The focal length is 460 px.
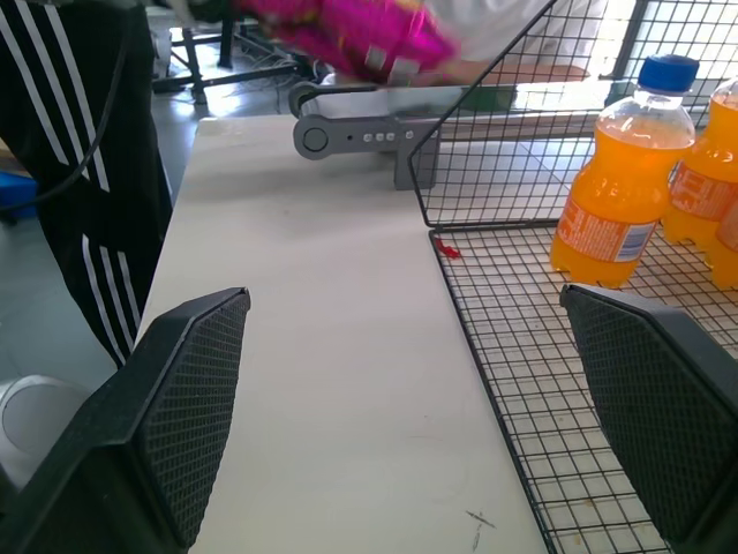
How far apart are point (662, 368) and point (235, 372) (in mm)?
74

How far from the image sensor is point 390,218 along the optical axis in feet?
1.382

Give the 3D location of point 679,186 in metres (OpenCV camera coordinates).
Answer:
(0.260, -0.073, 0.370)

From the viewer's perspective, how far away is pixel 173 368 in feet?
0.216

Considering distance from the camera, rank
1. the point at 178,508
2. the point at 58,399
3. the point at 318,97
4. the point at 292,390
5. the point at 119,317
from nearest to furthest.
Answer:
the point at 178,508
the point at 292,390
the point at 58,399
the point at 318,97
the point at 119,317

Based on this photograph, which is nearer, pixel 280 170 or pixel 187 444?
pixel 187 444

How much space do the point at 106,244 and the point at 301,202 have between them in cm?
54.0

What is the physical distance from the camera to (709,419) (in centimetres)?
6.0

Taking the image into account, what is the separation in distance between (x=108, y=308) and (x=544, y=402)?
0.883 metres

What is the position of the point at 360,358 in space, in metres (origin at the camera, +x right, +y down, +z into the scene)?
(-0.002, 0.054, 0.292)

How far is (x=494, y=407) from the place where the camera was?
26.3cm

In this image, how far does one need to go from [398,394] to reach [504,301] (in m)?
0.117

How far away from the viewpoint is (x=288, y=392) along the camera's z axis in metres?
0.269

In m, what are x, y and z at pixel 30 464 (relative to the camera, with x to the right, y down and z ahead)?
(-0.240, 0.137, 0.321)

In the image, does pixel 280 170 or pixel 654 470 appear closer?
pixel 654 470

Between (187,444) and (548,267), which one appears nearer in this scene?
(187,444)

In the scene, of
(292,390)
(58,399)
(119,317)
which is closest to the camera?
(292,390)

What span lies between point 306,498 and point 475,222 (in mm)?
276

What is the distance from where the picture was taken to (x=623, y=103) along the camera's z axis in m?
0.283

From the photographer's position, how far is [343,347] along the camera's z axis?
298mm

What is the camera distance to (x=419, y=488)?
227 millimetres

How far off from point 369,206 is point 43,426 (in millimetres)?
322

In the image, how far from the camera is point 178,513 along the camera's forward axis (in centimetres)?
6.4
